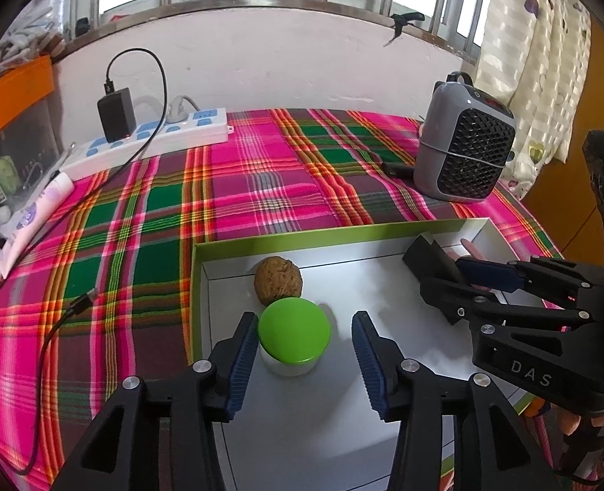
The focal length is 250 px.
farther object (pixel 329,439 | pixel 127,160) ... pixel 127,160
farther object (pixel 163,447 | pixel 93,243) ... pixel 93,243
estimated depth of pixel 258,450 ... 3.6 inches
